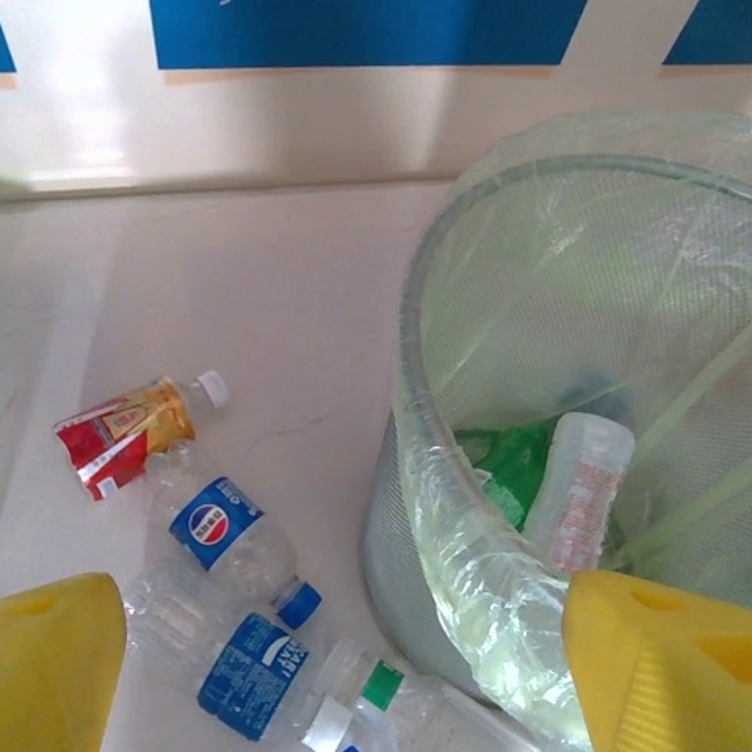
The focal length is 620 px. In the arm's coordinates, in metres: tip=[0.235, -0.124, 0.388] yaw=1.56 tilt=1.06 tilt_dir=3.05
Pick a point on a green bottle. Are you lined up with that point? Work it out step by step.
Green bottle: pixel (508, 458)
Where the gripper would land if lowered straight down: (268, 750)
Error right in the image ≈ 0.173 m
Error up in the image ≈ 0.194 m
Image right, in the arm's axes = (cos(yaw), sin(yaw)) = (cos(1.56), sin(1.56)) = (0.011, 1.000)
Image up, in the arm's axes = (-sin(yaw), cos(yaw)) = (-1.000, 0.011)
Move = error right · image right + error up · image up = 0.173 · (0.011, 1.000) + 0.194 · (-1.000, 0.011) = (-0.192, 0.175) m
Goal = tip + move = (0.235, -0.124) + (-0.192, 0.175) = (0.043, 0.051) m
Distance to move = √((-0.192)² + 0.175²) = 0.260 m
Lined up (within 0.02 m)? 0.260 ≥ 0.02, so no
